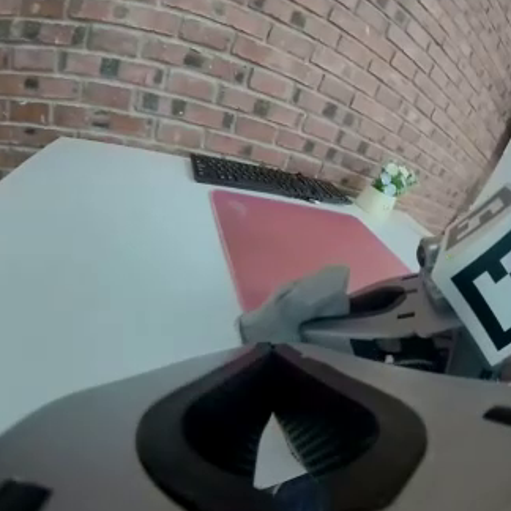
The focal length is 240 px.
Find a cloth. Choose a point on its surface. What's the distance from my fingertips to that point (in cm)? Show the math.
Where the fingertips would meet: at (286, 338), depth ~ 11.0 cm
Cloth: at (300, 303), depth ~ 18.7 cm
Ahead = object depth - fingertip depth = 18.7 - 11.0 = 7.7 cm
Right of the fingertips ~ 1.7 cm
Down from the fingertips ~ 0.7 cm
Distance = sqrt(ahead**2 + right**2 + down**2) = sqrt(7.7**2 + 1.7**2 + 0.7**2) = 7.9 cm
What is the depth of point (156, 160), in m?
0.483
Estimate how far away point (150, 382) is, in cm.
6.9
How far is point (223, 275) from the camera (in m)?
0.269
